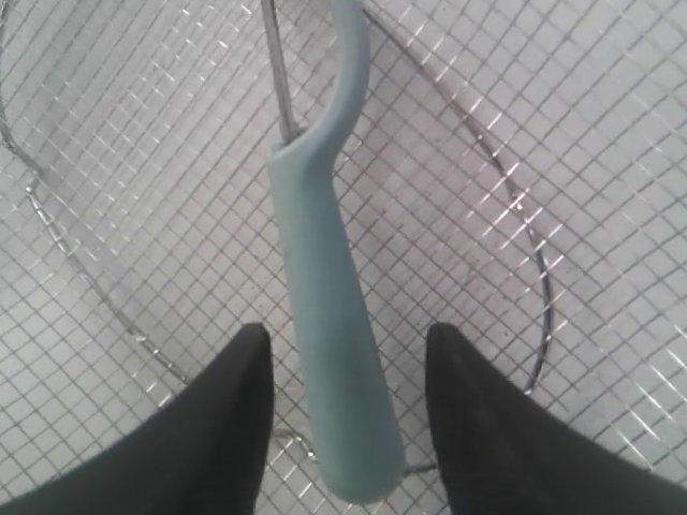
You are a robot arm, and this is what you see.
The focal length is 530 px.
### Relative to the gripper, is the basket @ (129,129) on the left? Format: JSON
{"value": true}

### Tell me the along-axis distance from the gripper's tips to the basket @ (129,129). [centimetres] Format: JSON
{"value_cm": 8.1}

